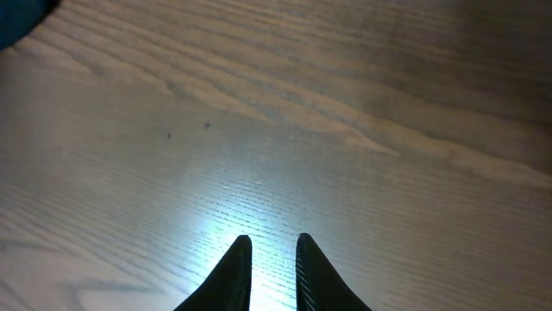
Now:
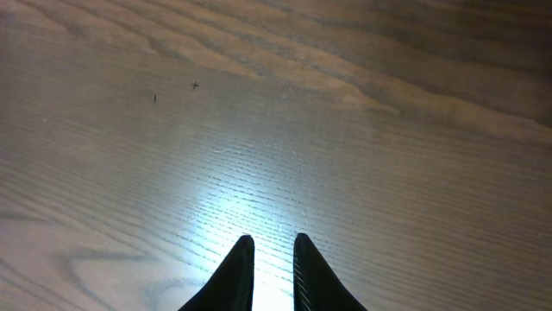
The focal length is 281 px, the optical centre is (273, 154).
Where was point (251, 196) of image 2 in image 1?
[257, 231]
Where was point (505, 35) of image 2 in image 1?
[496, 87]
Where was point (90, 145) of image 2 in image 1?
[105, 178]
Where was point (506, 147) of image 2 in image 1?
[503, 190]
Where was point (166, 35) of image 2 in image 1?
[183, 79]
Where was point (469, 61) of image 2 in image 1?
[464, 109]
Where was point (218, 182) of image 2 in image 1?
[226, 217]
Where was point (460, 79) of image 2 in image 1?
[456, 125]
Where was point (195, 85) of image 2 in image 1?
[207, 125]
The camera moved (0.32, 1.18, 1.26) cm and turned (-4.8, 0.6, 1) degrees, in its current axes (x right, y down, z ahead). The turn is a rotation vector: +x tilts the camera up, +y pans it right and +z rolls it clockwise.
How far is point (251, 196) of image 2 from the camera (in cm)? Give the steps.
In image 1: (257, 231)
Lens distortion: small
Without the rotation = (257, 231) rotated by (4.8, -0.6, -1) degrees = (255, 207)
Parallax in y = 207 - 196 = 11 px
Pixels from centre = 207 - 154 = 53 px
Depth = (focal length × move down - pixels from centre × move ahead) / parallax = (281 × 1.18 - 53 × 1.26) / 11 = (331.58 - 66.78) / 11 = 264.8 / 11 = 24.1 cm
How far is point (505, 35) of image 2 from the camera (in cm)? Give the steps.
In image 1: (496, 87)
Lens distortion: small
Without the rotation = (496, 87) rotated by (4.8, -0.6, -1) degrees = (495, 58)
Parallax in y = 58 - 35 = 23 px
Pixels from centre = 58 - 154 = -96 px
Depth = (focal length × move down - pixels from centre × move ahead) / parallax = (281 × 1.18 - (-96) × 1.26) / 23 = (331.58 - (-120.96)) / 23 = 452.54 / 23 = 19.7 cm
